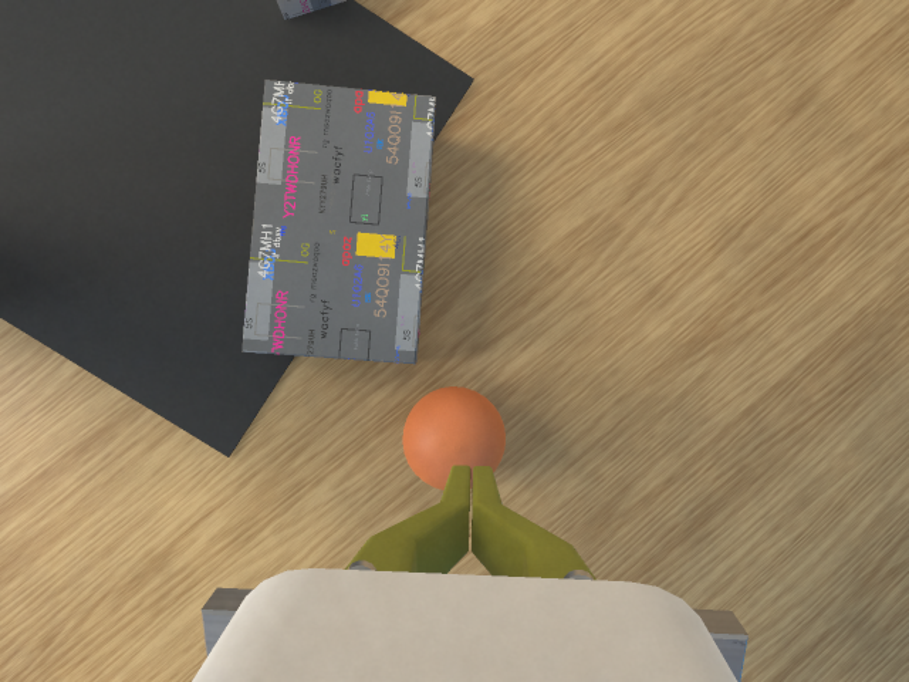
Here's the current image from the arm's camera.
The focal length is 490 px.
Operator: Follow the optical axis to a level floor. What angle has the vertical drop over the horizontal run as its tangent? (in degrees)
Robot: 87°
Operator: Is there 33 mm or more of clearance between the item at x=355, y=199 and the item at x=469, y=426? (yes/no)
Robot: no
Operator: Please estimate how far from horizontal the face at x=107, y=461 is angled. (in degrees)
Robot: 0°
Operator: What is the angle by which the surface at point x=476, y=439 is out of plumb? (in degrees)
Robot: 68°
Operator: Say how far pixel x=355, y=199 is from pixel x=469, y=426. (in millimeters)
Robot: 127 mm
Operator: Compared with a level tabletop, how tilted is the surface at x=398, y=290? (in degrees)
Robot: 0°
